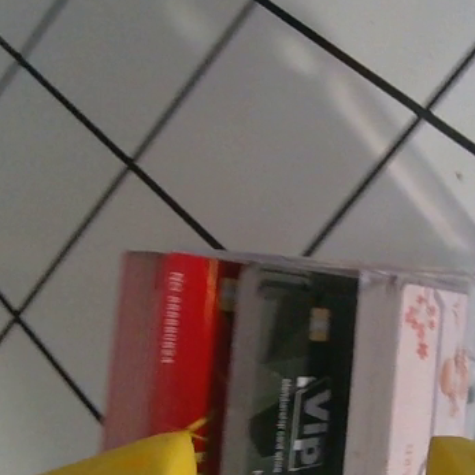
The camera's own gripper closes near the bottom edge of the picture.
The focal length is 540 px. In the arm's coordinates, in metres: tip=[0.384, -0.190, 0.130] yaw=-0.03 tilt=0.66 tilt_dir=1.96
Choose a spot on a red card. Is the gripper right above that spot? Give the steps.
Red card: pixel (160, 359)
Where the gripper would land: (379, 411)
Gap right in the image ≈ -0.059 m
Gap up in the image ≈ 0.015 m
Image right, in the arm's axes = (cos(yaw), sin(yaw)) = (cos(-0.03), sin(-0.03)) = (1.000, -0.030)
Image up, in the arm's axes = (-sin(yaw), cos(yaw)) = (0.030, 1.000)
Move = gap right · image right + gap up · image up = -0.059 · (1.000, -0.030) + 0.015 · (0.030, 1.000) = (-0.059, 0.017) m
New position = tip + move = (0.384, -0.190) + (-0.059, 0.017) = (0.325, -0.173) m
Length of the move = √((-0.059)² + 0.017²) = 0.061 m
Lined up (within 0.02 m)? 0.061 ≥ 0.02, so no
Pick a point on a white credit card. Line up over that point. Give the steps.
White credit card: pixel (427, 400)
Where the gripper would land: (379, 411)
Gap right in the image ≈ 0.013 m
Gap up in the image ≈ 0.002 m
Image right, in the arm's axes = (cos(yaw), sin(yaw)) = (cos(-0.03), sin(-0.03)) = (1.000, -0.030)
Image up, in the arm's axes = (-sin(yaw), cos(yaw)) = (0.030, 1.000)
Move = gap right · image right + gap up · image up = 0.013 · (1.000, -0.030) + 0.002 · (0.030, 1.000) = (0.013, 0.002) m
New position = tip + move = (0.384, -0.190) + (0.013, 0.002) = (0.397, -0.188) m
Length of the move = √(0.013² + 0.002²) = 0.013 m
Lined up already (within 0.02 m)? 0.013 < 0.02, so yes
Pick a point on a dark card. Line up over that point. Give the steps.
Dark card: pixel (297, 412)
Where the gripper would land: (379, 411)
Gap right in the image ≈ -0.027 m
Gap up in the image ≈ -0.003 m
Image right, in the arm's axes = (cos(yaw), sin(yaw)) = (cos(-0.03), sin(-0.03)) = (1.000, -0.030)
Image up, in the arm's axes = (-sin(yaw), cos(yaw)) = (0.030, 1.000)
Move = gap right · image right + gap up · image up = -0.027 · (1.000, -0.030) + (-0.003) · (0.030, 1.000) = (-0.027, -0.002) m
New position = tip + move = (0.384, -0.190) + (-0.027, -0.002) = (0.357, -0.192) m
Length of the move = √((-0.027)² + (-0.002)²) = 0.027 m
Lined up already (within 0.02 m)? 0.027 ≥ 0.02, so no
